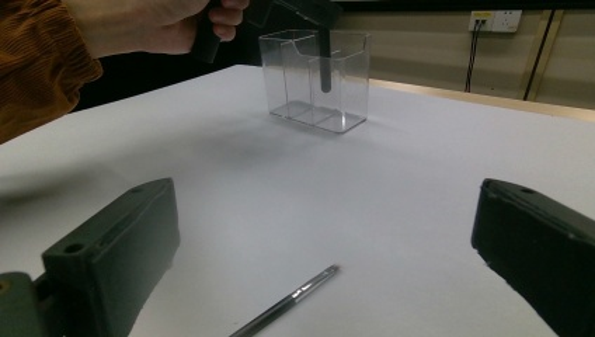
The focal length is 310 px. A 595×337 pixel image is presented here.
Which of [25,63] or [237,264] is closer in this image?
[237,264]

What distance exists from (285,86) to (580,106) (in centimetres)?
136.8

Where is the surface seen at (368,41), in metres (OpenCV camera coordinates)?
(0.078, -0.137, 0.330)

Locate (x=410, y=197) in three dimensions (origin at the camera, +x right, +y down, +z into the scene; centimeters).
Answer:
(9.2, 2.4, 24.6)

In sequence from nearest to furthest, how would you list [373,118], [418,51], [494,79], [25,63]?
[25,63], [373,118], [494,79], [418,51]

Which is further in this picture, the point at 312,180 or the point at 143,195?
the point at 312,180

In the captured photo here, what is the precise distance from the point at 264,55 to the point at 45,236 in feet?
0.946

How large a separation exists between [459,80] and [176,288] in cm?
152.0

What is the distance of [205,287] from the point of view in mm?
188

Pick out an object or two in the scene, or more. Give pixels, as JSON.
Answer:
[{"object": "clear box", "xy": [317, 80]}]

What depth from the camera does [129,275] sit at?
64 millimetres

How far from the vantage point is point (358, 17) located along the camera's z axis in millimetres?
1548

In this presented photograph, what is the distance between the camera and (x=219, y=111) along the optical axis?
451 millimetres

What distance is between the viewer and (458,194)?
243 millimetres

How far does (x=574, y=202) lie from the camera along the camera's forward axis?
0.222 metres

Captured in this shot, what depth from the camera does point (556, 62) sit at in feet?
3.791

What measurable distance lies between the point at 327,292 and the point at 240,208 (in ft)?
0.347

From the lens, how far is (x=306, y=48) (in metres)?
0.376
